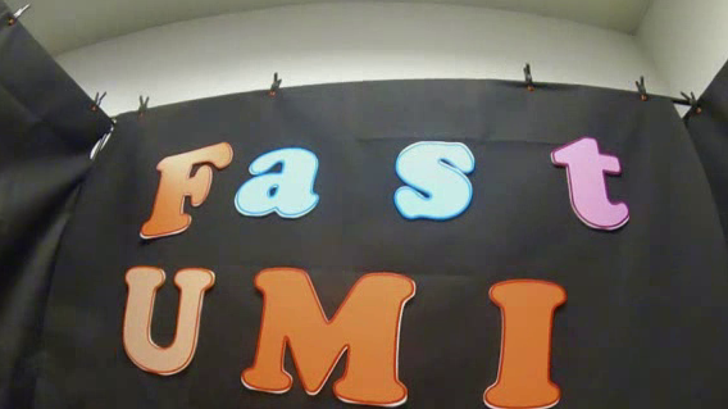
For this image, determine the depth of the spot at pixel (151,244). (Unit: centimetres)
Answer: Roughly 96.7 centimetres from the viewpoint.
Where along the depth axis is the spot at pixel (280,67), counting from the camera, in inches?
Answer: Maybe 72.2 inches.
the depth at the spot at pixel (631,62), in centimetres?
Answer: Close to 178.2 centimetres.
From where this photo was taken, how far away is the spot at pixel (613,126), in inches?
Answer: Estimated at 36.8 inches.
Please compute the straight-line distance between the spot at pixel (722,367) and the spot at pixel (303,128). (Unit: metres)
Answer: I get 1.188 metres.
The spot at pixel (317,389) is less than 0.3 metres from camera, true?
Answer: No
